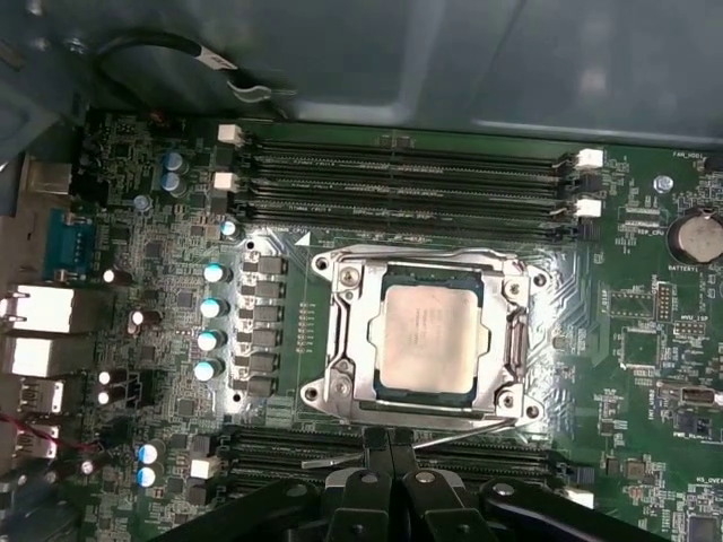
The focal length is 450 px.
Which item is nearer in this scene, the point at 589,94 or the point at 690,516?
the point at 589,94

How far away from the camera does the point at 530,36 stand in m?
0.130

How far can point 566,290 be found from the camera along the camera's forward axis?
192 millimetres

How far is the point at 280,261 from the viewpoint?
18.8 centimetres

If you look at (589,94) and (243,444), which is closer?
(589,94)

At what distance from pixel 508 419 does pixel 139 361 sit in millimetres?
159

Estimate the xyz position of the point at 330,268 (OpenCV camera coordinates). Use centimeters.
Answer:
(-1.2, -0.3, 19.2)

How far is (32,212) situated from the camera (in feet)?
0.574

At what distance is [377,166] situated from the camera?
19.5 cm

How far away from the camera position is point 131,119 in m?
0.200

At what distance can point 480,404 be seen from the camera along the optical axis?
183mm

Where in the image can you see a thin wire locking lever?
(475, 429)

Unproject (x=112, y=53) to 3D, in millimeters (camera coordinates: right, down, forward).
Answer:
(-80, -72, 144)

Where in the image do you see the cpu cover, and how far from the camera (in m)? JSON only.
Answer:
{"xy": [353, 340], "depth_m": 0.187}

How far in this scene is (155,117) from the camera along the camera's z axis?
0.602 ft

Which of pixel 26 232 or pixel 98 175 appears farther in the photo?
pixel 98 175

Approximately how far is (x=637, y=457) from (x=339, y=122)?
0.193 m

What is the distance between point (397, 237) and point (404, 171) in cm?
2.9

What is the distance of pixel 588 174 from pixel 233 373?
167mm
